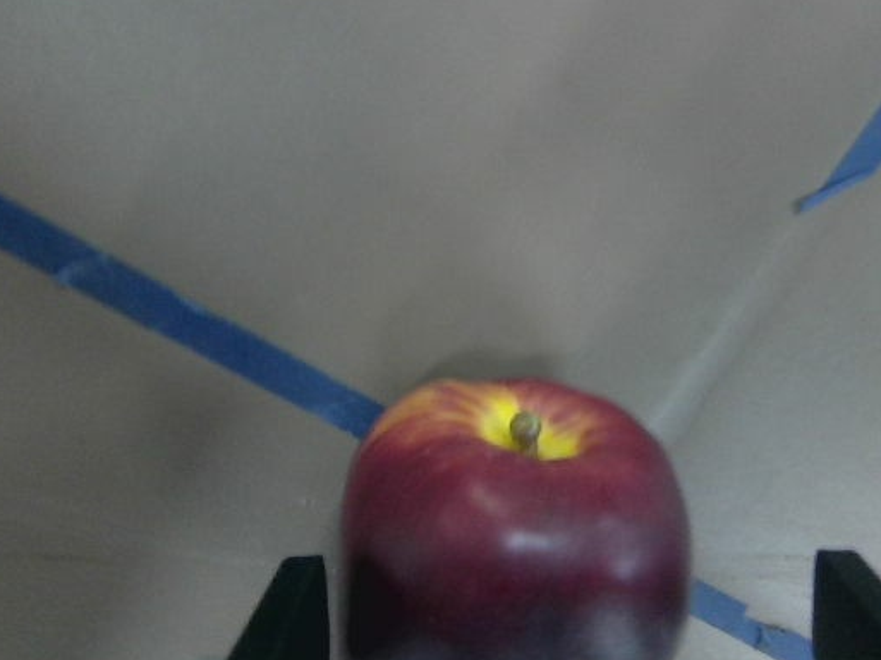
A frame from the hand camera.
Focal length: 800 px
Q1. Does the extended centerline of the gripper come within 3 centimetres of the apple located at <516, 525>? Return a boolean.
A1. true

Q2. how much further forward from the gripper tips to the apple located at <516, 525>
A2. 0.011 metres

